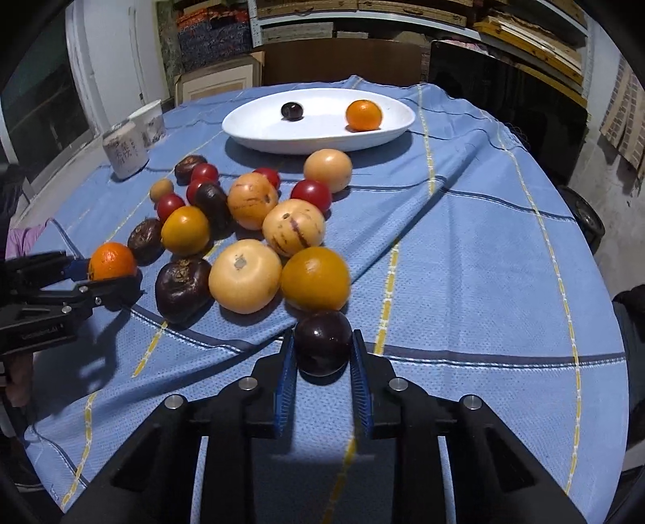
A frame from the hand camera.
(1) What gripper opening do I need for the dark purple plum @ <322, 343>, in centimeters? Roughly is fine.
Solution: The dark purple plum @ <322, 343>: about 3 cm.
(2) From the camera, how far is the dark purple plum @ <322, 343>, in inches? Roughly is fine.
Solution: I'd estimate 4 in.
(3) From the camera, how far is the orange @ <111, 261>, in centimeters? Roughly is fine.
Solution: Approximately 13 cm.
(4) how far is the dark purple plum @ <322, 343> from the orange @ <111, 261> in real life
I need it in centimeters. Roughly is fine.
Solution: Somewhere around 16 cm.
